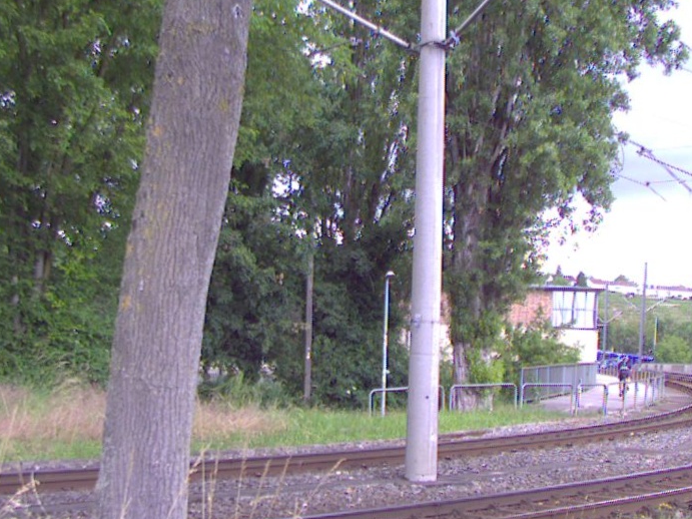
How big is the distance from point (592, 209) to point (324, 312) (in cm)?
885

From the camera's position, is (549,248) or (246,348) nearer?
(549,248)

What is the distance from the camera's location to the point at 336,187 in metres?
35.4

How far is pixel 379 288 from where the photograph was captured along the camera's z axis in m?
32.5

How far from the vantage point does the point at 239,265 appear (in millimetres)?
26658

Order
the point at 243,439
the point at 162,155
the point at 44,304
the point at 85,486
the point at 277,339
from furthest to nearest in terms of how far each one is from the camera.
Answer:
1. the point at 277,339
2. the point at 44,304
3. the point at 243,439
4. the point at 85,486
5. the point at 162,155

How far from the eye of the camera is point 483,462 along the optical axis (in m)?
14.4

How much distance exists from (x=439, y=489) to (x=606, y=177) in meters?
20.8

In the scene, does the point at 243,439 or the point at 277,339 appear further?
the point at 277,339

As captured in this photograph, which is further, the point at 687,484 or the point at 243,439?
the point at 243,439

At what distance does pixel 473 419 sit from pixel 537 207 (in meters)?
8.36

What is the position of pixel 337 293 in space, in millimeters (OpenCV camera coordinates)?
(-285, 1034, 31314)

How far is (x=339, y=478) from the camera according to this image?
11.6m

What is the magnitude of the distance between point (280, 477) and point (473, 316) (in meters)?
18.1

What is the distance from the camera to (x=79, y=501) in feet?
29.8

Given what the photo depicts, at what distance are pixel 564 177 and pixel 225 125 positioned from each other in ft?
77.7

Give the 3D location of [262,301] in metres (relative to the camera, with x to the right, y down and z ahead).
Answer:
(-2.38, 1.14, 28.12)

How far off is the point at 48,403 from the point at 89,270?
4.66m

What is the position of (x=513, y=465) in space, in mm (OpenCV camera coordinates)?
(2445, 2900, 14433)

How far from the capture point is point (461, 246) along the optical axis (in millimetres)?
29329

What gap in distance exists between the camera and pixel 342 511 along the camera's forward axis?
9.40 m

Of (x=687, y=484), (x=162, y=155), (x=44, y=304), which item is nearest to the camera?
(x=162, y=155)

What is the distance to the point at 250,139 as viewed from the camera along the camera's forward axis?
3681 millimetres
